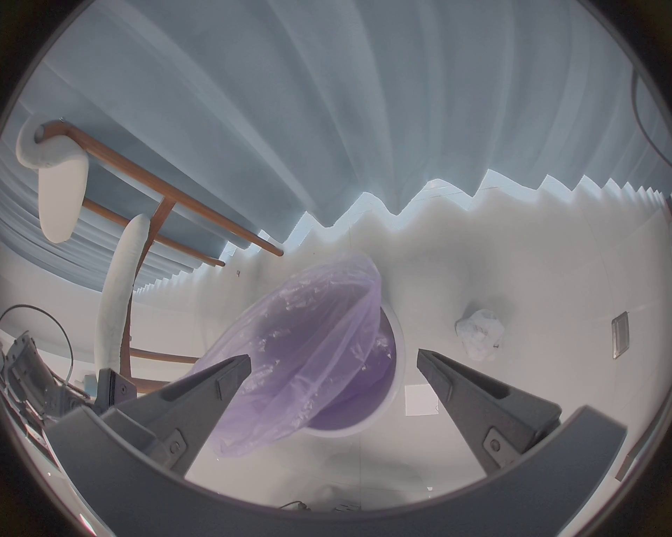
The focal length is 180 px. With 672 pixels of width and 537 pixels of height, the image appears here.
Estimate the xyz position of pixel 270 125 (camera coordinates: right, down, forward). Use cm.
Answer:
(-11.9, -26.4, 26.8)

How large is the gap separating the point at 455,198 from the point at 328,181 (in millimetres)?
362

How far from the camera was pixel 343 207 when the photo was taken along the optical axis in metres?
0.514

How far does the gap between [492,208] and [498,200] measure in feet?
0.129

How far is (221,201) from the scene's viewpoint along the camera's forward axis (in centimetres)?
39.6

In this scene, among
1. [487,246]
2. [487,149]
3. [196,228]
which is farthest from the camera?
[196,228]

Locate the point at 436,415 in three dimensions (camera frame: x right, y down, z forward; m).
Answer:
(0.224, 0.324, 0.302)

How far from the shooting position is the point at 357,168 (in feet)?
1.373

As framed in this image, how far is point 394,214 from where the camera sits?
479mm

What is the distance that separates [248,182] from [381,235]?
0.369 m

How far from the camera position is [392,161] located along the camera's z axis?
32.9 centimetres

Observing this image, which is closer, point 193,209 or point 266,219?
point 193,209

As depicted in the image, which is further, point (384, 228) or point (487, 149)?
point (384, 228)

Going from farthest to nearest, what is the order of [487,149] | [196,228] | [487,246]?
[196,228]
[487,246]
[487,149]

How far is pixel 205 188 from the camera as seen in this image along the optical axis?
34.2cm

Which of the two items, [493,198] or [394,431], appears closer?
[394,431]

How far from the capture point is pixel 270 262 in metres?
0.570

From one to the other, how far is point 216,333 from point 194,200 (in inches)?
19.18

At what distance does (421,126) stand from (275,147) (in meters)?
0.295

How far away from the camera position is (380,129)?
27.0 centimetres

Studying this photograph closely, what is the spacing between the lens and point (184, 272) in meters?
0.777

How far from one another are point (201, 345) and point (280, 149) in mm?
775

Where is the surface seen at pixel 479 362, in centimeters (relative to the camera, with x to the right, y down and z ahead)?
(31.9, 20.7, 31.2)
